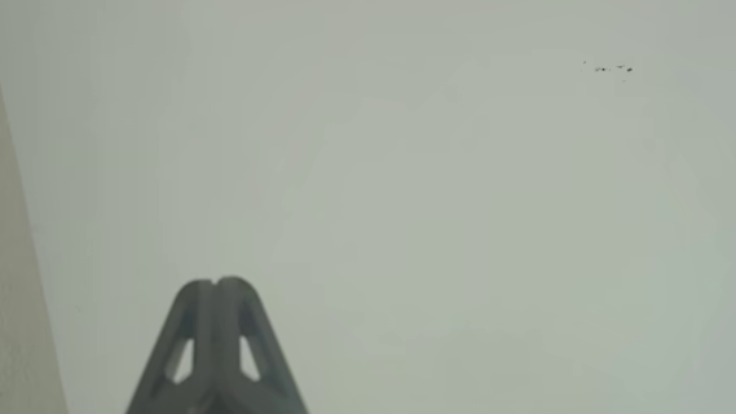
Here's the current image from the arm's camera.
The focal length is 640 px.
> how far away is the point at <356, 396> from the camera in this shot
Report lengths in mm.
814 mm
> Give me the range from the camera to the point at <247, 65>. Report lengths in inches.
22.8 in
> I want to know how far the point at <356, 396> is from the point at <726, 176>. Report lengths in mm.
475 mm
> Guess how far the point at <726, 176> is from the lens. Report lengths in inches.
28.8 in
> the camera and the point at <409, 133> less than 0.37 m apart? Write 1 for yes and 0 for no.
0
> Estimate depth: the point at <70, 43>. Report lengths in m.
0.536 m
